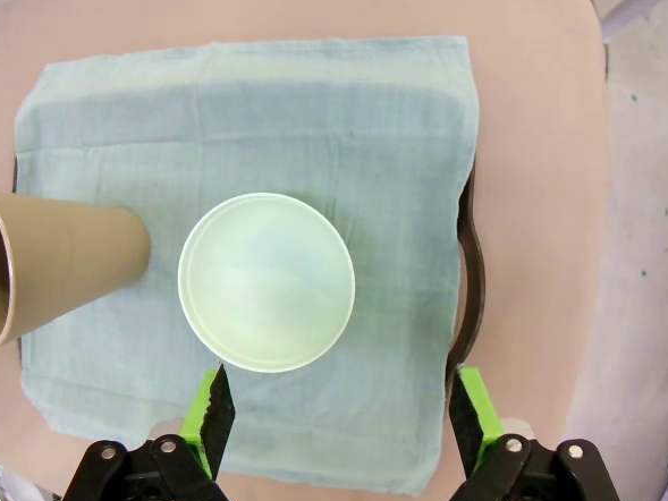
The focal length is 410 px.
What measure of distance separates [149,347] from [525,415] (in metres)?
0.32

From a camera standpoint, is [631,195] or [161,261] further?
[631,195]

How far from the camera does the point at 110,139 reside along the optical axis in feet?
0.97

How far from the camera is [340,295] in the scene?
0.25 meters

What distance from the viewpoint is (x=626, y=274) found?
45.33 inches

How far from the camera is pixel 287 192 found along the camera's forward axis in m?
0.29

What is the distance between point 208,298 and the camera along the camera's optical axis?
27.2cm

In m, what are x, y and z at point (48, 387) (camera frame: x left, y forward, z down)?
(0.275, 0.313, 0.129)

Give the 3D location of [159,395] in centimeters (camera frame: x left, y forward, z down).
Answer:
(14.9, 31.5, 12.3)

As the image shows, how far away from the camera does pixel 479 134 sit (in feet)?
0.95

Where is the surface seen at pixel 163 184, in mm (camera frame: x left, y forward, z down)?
(133, 301, -52)

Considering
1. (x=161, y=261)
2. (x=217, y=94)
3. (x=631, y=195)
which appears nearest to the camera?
(x=217, y=94)

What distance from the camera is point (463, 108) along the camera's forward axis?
25.9 cm

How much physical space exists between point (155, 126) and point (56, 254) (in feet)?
0.48

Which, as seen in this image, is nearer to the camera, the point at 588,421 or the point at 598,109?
the point at 598,109

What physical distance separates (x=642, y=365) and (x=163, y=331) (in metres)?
1.57

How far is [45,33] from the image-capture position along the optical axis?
307 mm

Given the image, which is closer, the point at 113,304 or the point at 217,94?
the point at 217,94

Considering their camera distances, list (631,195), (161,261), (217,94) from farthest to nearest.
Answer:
(631,195)
(161,261)
(217,94)

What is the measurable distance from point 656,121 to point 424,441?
57.80 inches

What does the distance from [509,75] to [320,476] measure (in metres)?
0.35

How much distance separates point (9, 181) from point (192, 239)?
0.26 metres

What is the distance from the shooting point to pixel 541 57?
0.910 feet
